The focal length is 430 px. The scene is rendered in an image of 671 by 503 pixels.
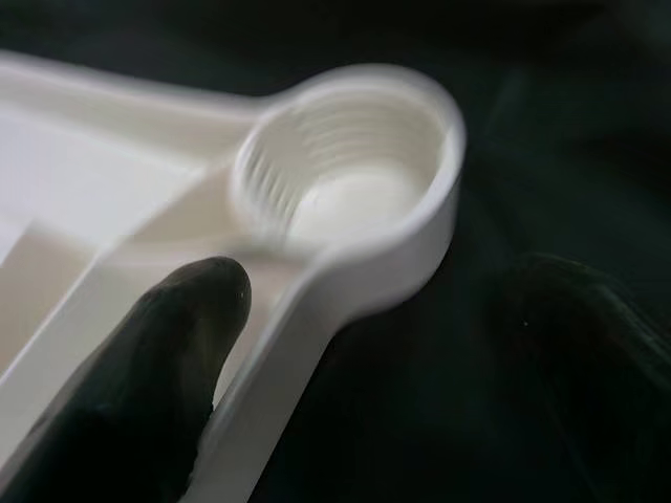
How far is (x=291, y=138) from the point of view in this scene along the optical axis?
153mm

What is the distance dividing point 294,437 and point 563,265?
74 millimetres

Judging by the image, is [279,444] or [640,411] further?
[279,444]

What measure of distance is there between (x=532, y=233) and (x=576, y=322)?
0.211 ft

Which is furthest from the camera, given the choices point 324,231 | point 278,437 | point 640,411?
point 324,231

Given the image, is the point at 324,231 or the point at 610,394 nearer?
the point at 610,394

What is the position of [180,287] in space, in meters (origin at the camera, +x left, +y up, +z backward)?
(0.028, -0.007, -0.075)

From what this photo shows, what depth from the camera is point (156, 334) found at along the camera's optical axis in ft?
0.215

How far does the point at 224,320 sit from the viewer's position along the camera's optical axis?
0.278 ft

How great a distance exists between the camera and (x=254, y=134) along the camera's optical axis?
15.1 cm

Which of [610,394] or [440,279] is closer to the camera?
[610,394]

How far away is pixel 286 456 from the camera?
10.4cm

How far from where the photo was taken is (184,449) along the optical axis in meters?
0.067

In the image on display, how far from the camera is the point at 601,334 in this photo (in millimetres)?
69

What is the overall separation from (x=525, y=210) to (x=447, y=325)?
0.051 m

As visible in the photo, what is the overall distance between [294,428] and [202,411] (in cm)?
4.0

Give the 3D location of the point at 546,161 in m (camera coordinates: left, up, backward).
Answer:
(-0.074, 0.031, -0.151)

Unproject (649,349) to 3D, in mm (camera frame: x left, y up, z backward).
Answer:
(-45, -14, -62)

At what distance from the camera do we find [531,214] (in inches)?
5.46

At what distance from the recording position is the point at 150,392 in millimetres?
60

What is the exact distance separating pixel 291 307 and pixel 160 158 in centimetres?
11.8

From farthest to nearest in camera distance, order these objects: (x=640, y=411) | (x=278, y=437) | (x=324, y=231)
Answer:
(x=324, y=231), (x=278, y=437), (x=640, y=411)

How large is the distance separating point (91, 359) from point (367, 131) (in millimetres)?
116
